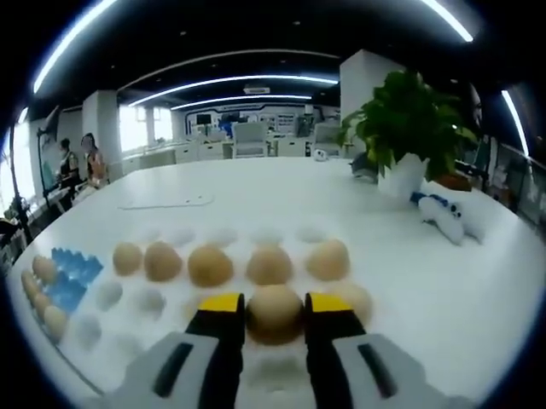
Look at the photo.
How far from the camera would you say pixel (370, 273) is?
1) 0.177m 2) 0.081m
1
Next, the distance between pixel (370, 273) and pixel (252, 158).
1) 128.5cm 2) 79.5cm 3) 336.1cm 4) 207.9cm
2
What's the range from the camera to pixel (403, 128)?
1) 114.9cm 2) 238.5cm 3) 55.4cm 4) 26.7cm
4
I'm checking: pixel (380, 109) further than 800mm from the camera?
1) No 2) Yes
1
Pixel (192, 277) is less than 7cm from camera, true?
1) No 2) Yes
1
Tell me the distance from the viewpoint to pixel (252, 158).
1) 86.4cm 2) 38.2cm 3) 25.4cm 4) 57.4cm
1
